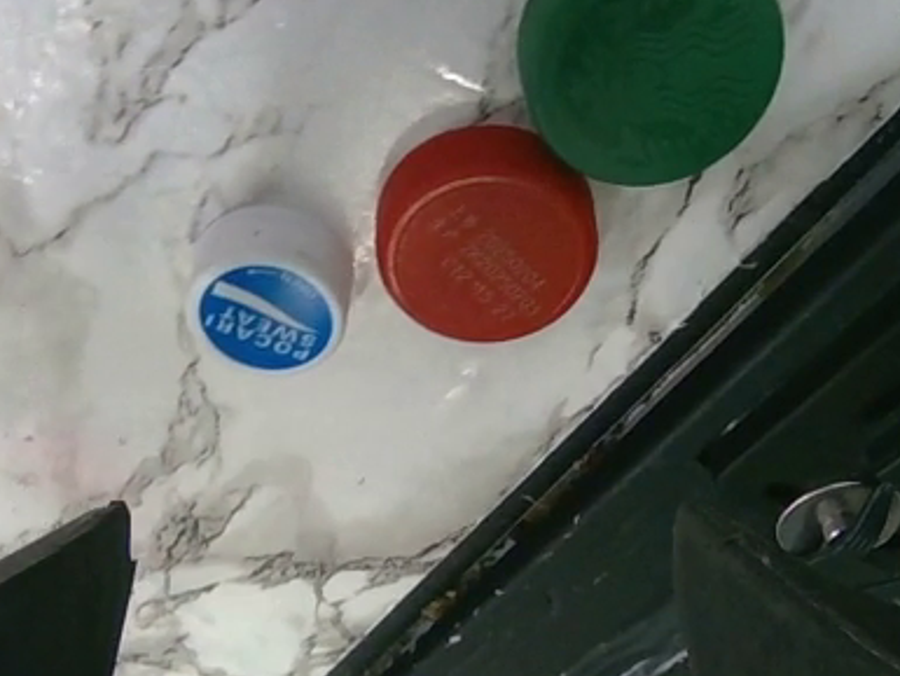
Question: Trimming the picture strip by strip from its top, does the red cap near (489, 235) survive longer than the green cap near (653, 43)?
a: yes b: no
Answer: a: yes

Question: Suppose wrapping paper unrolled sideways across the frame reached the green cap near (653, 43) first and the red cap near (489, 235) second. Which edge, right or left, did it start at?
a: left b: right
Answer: b: right

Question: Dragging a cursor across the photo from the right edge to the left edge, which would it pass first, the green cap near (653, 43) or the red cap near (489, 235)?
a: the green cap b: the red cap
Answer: a: the green cap

